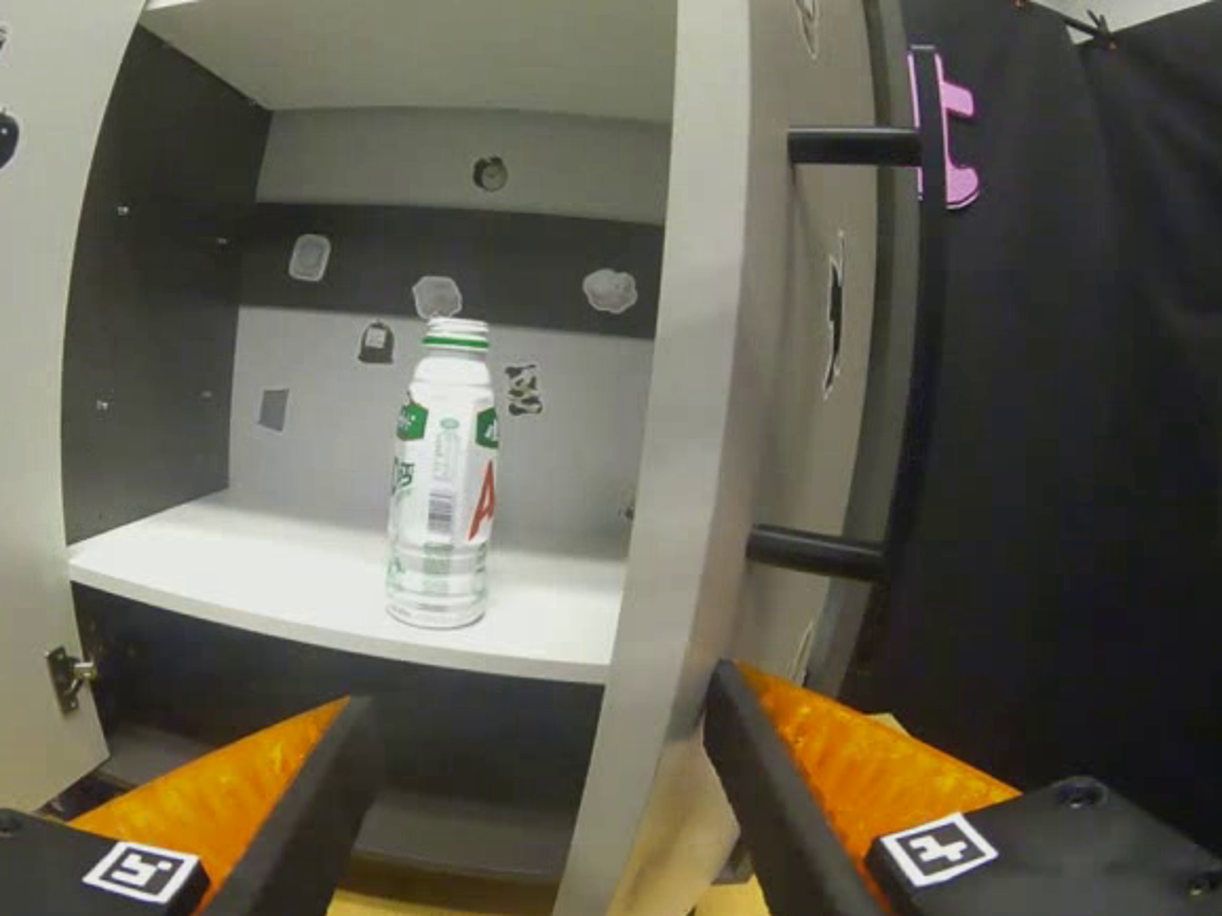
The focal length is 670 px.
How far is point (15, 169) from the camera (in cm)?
28.9
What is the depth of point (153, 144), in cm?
44.5
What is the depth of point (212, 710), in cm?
51.5
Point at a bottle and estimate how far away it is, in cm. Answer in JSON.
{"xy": [448, 416], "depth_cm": 39.1}
